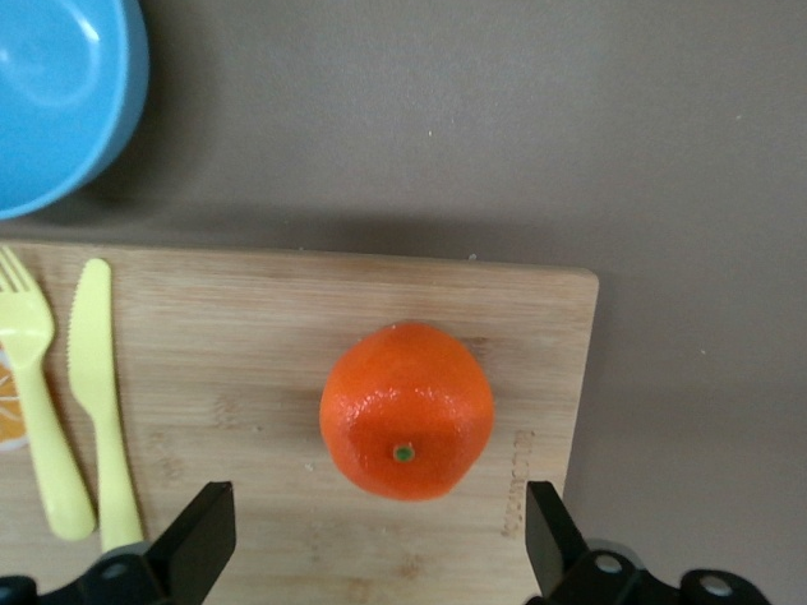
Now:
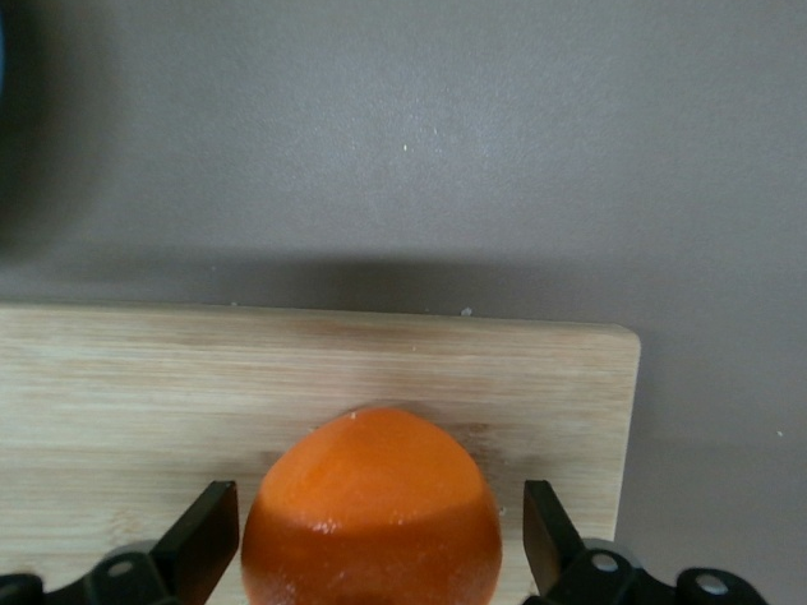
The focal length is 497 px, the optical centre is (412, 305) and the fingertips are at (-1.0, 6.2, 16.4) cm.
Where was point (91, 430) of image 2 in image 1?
[202, 338]
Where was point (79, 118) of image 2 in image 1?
[188, 108]
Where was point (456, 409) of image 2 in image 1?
[464, 326]
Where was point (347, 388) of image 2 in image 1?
[386, 310]
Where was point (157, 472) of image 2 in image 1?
[248, 369]
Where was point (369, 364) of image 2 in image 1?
[402, 293]
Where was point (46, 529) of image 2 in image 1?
[171, 407]
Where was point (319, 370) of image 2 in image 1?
[366, 297]
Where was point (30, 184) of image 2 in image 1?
[153, 158]
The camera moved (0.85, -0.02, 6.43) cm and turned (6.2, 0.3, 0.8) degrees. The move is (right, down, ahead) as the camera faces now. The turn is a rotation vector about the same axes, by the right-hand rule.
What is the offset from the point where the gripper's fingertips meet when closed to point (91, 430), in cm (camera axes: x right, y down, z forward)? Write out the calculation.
Same point in image 1: (202, 338)
Lens distortion: small
With the camera's turn undone = (202, 338) rotated by (-6.2, -0.3, -0.8) degrees = (197, 396)
Parallax in x = 197 - 91 = 106 px
Pixels from centre = 197 - 412 = -215 px
Depth = (focal length * move right - pixels from centre * move ahead) / parallax = (497 * 0.85 - (-215) * 6.43) / 106 = (422.45 - (-1382.45)) / 106 = 1804.9 / 106 = 17.0 cm
Right of the camera = (x - centre x) * depth / focal length = (91 - 412) * 17.0 / 497 = -11.0 cm
Down from the camera = (y - centre y) * depth / focal length = (430 - 305) * 17.0 / 497 = 4.3 cm
From the fingertips = (right, down, depth) - fingertips = (-11.0, 4.3, 17.0) - (-1.0, 6.2, 16.4) = (-10.0, -1.9, 0.6) cm
Between the fingers? no
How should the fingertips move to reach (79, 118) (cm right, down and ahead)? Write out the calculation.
Same point in image 1: (188, 108)
Lens distortion: small
With the camera's turn undone = (188, 108) rotated by (-6.2, -0.3, -0.8) degrees = (191, 171)
Parallax in x = 191 - 79 = 112 px
Pixels from centre = 191 - 412 = -221 px
Depth = (focal length * move right - pixels from centre * move ahead) / parallax = (497 * 0.85 - (-221) * 6.43) / 112 = (422.45 - (-1421.03)) / 112 = 1843.48 / 112 = 16.5 cm
Right of the camera: about -11.2 cm
Down from the camera: about -6.3 cm
From the fingertips = (right, down, depth) - fingertips = (-11.2, -6.3, 16.5) - (-1.0, 6.2, 16.4) = (-10.2, -12.5, 0.1) cm
Between the fingers? no
